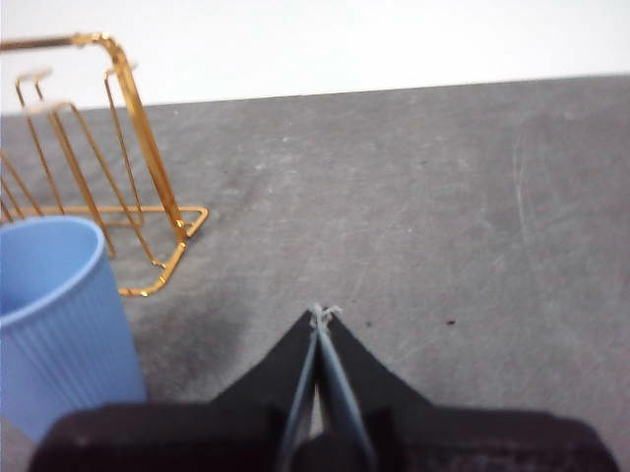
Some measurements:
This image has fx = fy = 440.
Q: How much approach distance remains between the fingertips and the cup at <59, 315>?
A: 4.6 centimetres
Q: To get my fingers lined up with the cup at <59, 315>, which way and how far do I move sideways?
A: left by 10.9 centimetres
